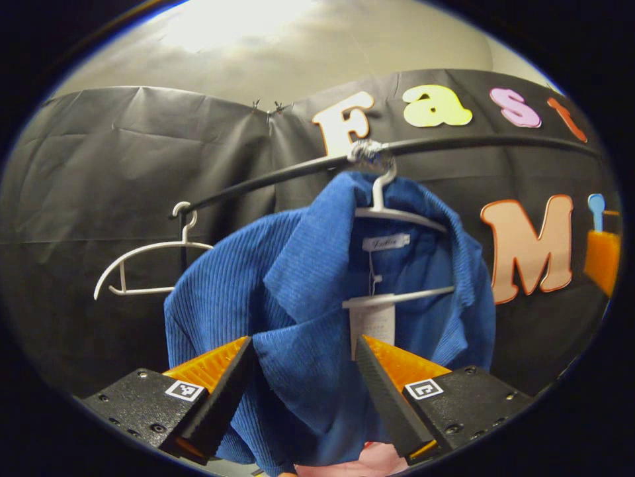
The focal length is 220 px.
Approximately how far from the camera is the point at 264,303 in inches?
5.68

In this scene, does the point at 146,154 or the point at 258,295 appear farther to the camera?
the point at 146,154

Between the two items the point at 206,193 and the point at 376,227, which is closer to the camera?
the point at 376,227

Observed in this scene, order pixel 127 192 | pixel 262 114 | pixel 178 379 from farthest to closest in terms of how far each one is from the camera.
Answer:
pixel 262 114
pixel 127 192
pixel 178 379

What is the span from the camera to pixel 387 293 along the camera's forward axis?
20.1 centimetres

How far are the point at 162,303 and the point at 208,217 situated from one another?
31.3cm

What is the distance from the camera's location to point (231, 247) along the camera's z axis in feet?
0.484

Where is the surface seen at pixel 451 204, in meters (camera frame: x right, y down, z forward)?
(0.343, -0.099, 0.456)

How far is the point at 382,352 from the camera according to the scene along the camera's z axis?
0.108 metres

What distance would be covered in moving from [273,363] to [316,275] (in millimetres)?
76

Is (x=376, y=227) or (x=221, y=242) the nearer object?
(x=221, y=242)

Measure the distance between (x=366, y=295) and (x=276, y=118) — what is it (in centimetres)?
102.3

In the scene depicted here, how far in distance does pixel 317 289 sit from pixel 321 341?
4.5 cm

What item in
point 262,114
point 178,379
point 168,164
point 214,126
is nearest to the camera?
point 178,379

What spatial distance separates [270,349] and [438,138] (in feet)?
0.845

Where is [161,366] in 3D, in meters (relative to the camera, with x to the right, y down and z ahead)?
(-0.413, 0.392, 0.348)

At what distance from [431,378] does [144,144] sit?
77.3 cm

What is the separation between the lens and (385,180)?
197mm

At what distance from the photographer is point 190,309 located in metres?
0.130

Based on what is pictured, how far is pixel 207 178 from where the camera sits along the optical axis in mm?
579

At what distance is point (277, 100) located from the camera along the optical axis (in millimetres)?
895

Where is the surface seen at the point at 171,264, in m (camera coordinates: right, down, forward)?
(-0.374, 0.074, 0.446)

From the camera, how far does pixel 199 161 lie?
22.20 inches
